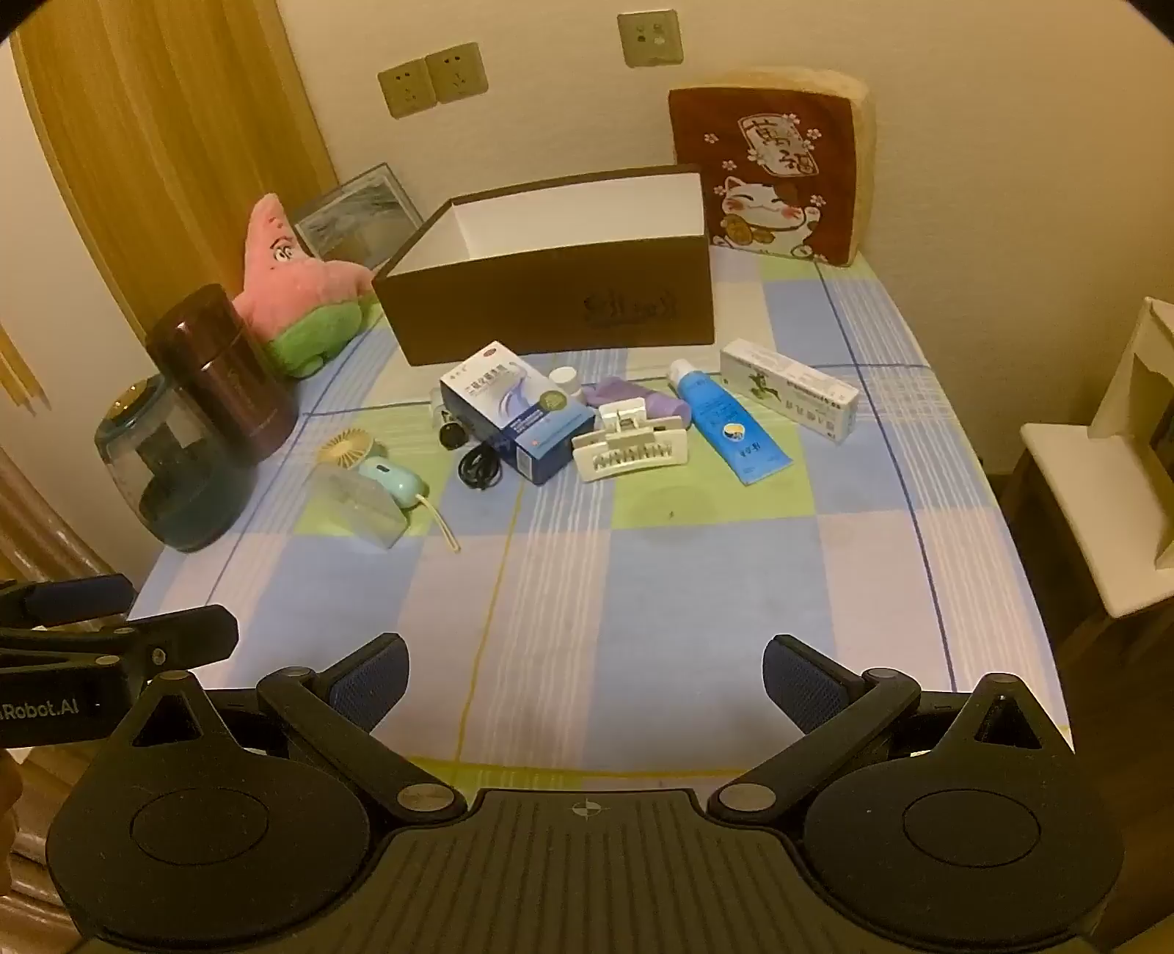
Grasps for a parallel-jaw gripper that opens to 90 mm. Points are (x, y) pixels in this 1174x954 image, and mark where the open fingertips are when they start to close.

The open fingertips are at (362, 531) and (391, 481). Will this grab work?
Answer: Yes

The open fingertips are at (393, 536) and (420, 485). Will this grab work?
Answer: No

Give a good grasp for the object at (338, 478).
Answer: [[330, 520], [372, 474]]

